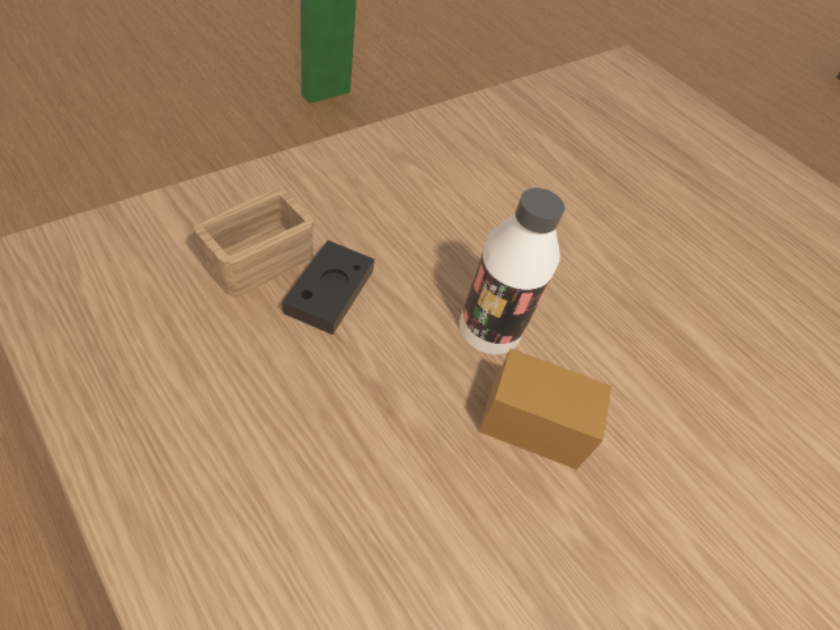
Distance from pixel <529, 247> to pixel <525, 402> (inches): 4.1 in
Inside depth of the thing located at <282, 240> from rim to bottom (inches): 1.3 in
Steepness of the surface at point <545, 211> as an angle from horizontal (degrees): 2 deg
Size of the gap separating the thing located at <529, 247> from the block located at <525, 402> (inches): 1.1 in
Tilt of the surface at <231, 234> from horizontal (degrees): 90 deg
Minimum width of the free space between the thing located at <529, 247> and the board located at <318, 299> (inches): 3.4 in
